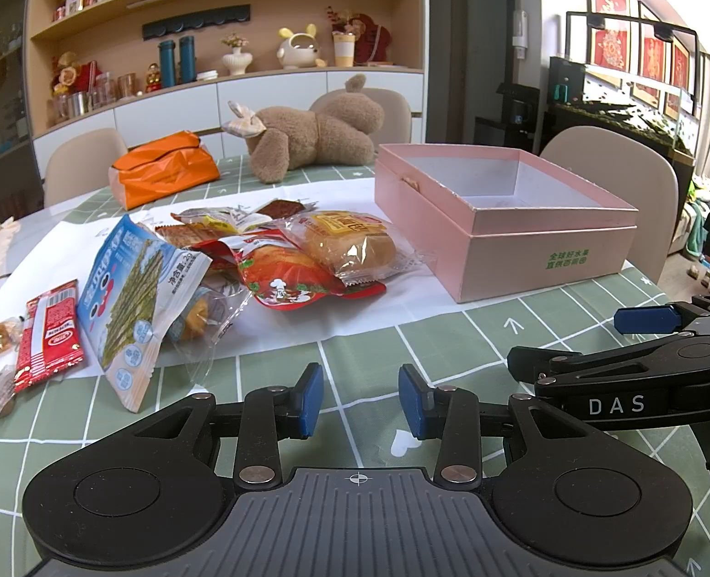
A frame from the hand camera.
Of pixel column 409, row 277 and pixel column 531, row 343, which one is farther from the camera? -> Pixel column 409, row 277
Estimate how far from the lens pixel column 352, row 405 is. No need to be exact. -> 15 cm
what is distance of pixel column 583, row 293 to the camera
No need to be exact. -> 22 cm
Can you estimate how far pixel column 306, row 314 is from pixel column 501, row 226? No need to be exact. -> 13 cm
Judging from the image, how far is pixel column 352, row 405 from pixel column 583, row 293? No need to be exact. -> 20 cm
